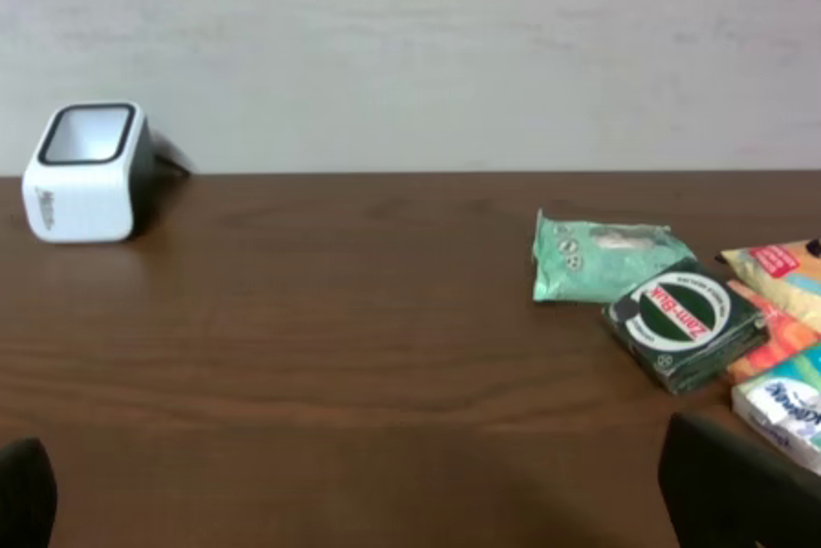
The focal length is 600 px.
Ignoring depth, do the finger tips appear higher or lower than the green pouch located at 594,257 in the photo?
lower
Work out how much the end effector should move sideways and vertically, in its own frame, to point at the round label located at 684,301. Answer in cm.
right: 20.2, down: 9.6
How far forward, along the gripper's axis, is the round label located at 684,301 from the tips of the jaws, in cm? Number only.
24.1
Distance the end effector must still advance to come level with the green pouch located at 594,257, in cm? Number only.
30.3
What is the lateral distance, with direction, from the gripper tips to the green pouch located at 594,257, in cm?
right: 17.1
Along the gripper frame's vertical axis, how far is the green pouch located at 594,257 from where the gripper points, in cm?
down: 9.5
